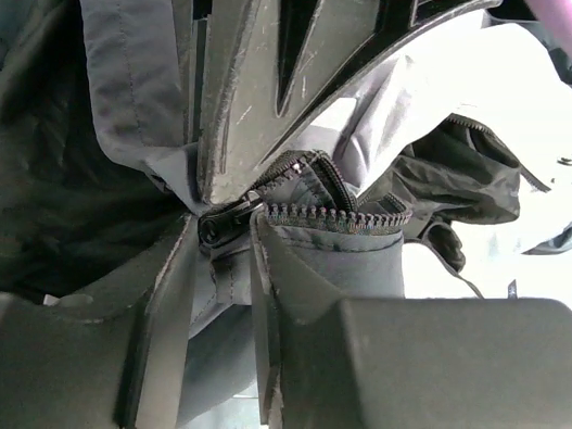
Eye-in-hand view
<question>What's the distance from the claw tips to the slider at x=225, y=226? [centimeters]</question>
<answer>~0.2 cm</answer>
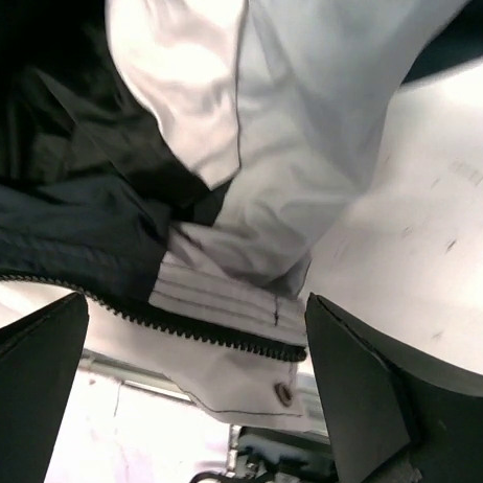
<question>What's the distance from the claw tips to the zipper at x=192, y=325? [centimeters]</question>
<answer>~3.0 cm</answer>
